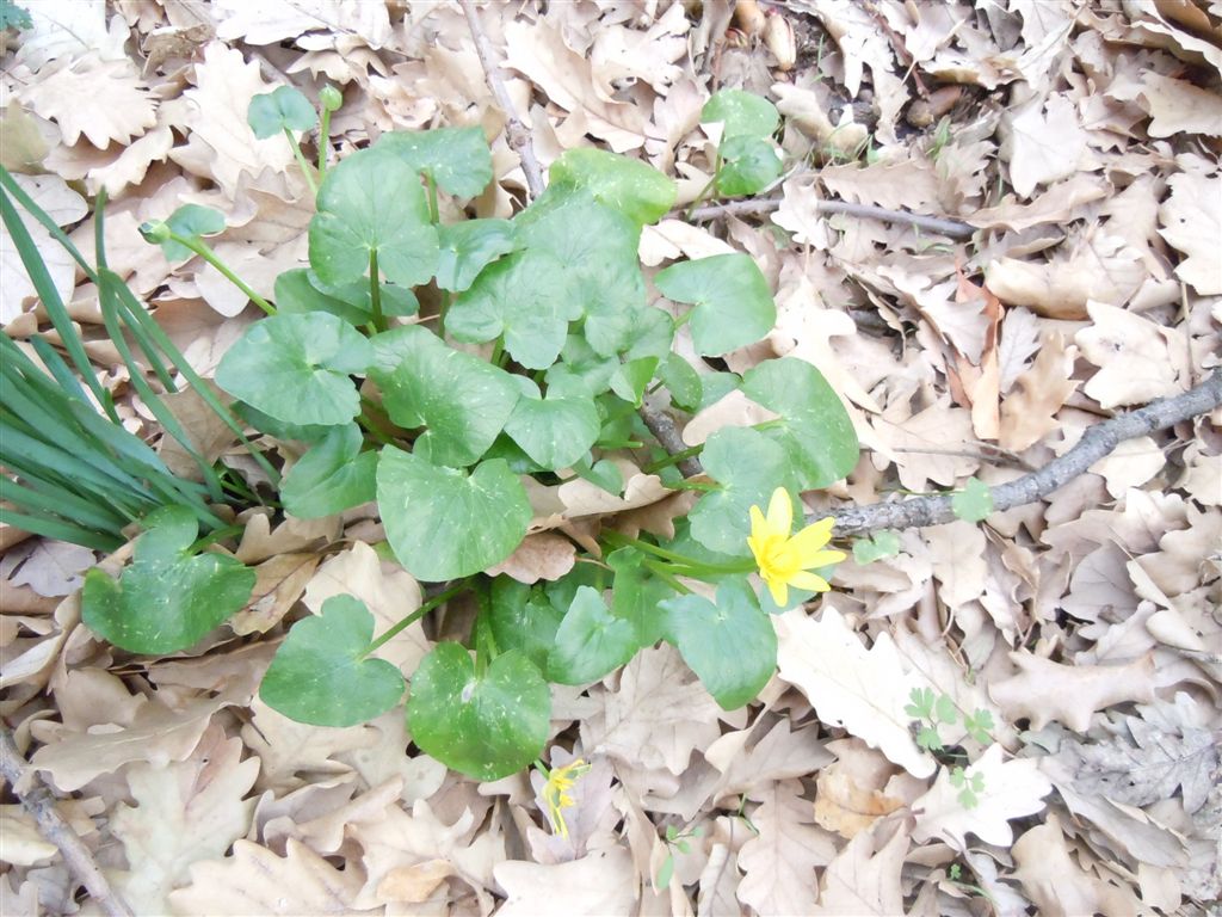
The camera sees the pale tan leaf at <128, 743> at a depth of 12.0 inches.
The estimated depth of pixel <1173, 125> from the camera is 17.8 inches.
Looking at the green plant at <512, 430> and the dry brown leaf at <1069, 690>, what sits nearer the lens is the green plant.
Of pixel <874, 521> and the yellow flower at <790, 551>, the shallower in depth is the yellow flower at <790, 551>.
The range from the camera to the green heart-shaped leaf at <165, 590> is 11.6 inches.
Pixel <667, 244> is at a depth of 15.8 inches.
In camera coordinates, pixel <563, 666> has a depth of 11.2 inches.
